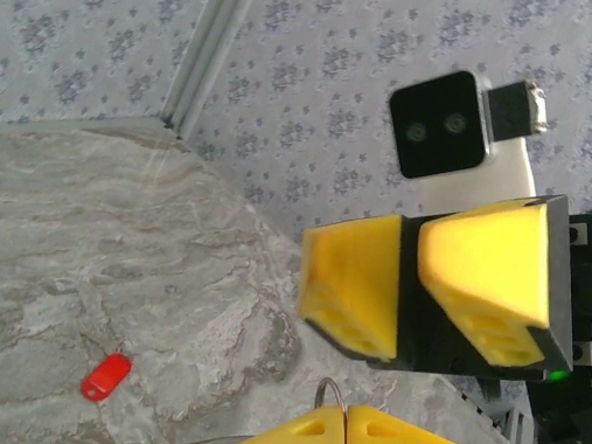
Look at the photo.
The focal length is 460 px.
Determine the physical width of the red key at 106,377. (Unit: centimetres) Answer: 2.4
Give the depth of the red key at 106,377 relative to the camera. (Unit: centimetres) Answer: 37.1
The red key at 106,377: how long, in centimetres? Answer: 4.5
